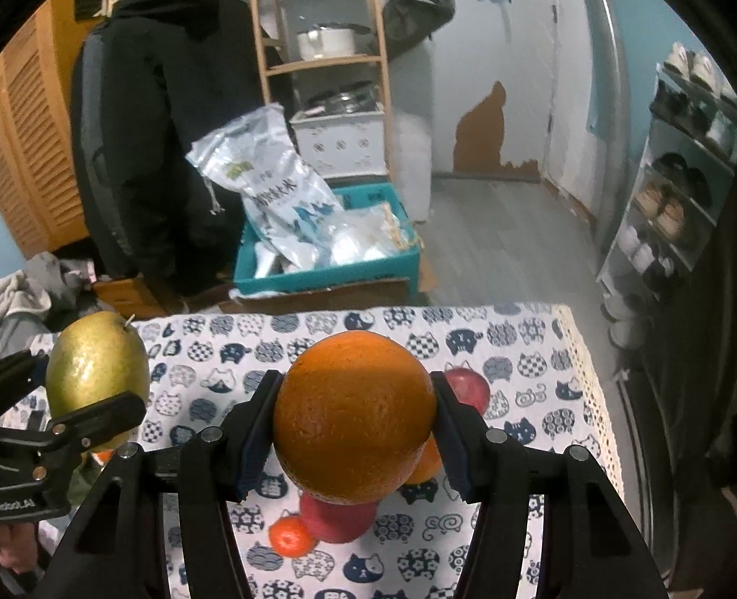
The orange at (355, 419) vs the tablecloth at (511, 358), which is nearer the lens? the orange
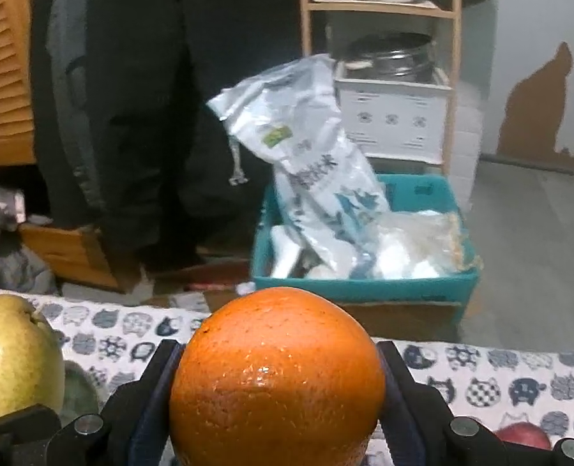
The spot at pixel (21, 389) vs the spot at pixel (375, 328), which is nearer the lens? the spot at pixel (21, 389)
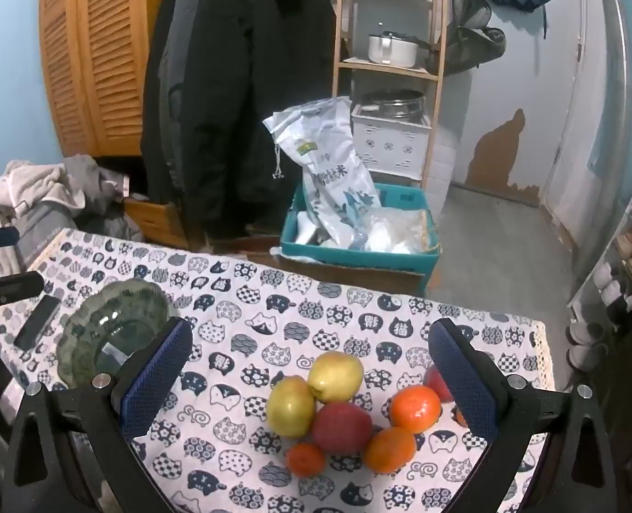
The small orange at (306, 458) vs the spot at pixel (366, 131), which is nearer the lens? the small orange at (306, 458)
